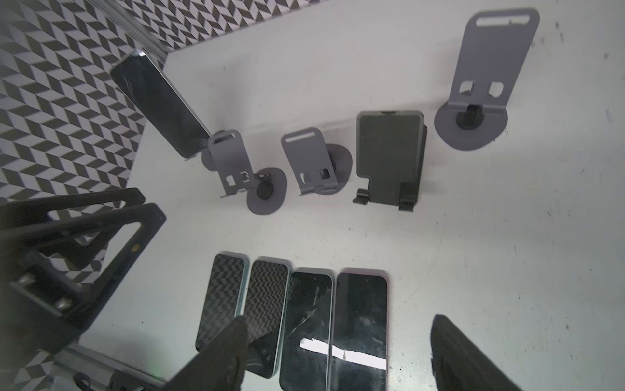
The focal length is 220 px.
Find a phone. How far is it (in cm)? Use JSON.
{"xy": [137, 76], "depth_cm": 32.1}
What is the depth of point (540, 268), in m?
0.23
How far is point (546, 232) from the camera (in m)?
0.24
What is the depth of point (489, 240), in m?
0.25
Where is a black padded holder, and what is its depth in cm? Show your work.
Pixel: (391, 136)
Endpoints: (356, 158), (422, 161)
Span in pixels = sqrt((422 - 356)^2 + (161 - 158)^2) = 66 px
Physical span: about 6.9 cm
Distance = focal length * physical span / span in pixels = 220 * 6.9 / 66 = 23.0 cm
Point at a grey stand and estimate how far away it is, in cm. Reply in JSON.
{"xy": [467, 132], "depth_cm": 29.1}
